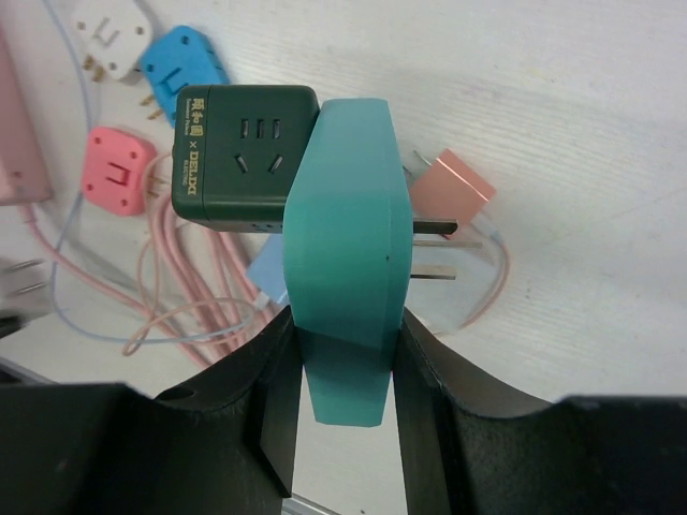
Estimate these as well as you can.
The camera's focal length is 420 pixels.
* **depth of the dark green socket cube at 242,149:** 16.3 cm
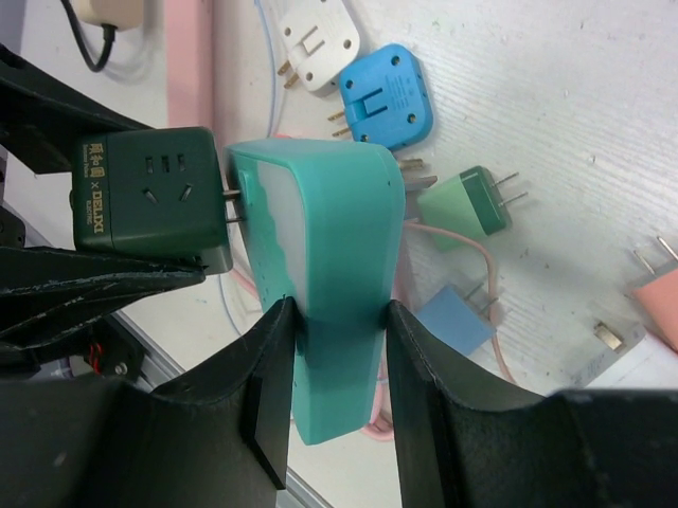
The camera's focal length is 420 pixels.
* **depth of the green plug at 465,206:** 24.7 cm
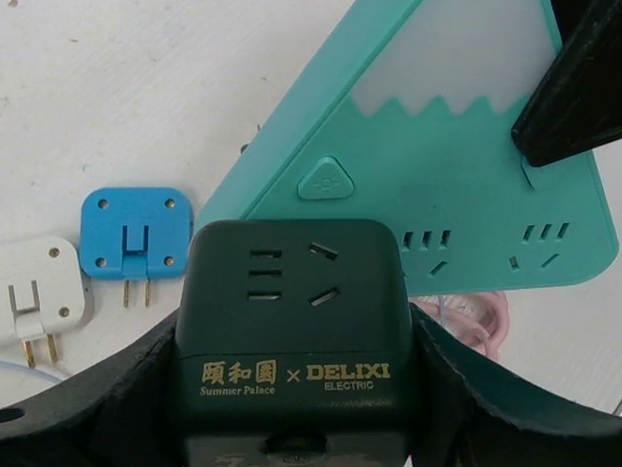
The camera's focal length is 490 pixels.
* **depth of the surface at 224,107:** 33.1 cm
